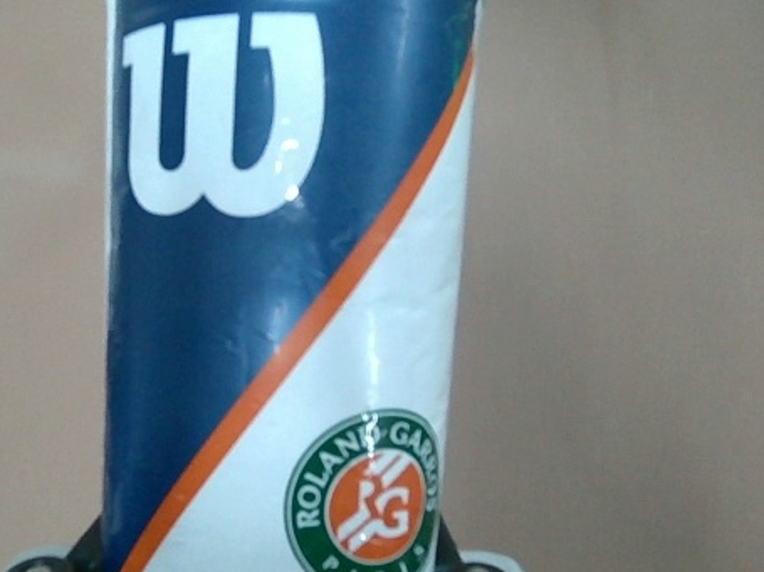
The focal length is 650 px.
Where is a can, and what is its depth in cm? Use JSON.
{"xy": [291, 22], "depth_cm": 9.2}
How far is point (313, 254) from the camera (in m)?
0.097
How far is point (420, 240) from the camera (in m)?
0.102
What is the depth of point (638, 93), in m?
0.441
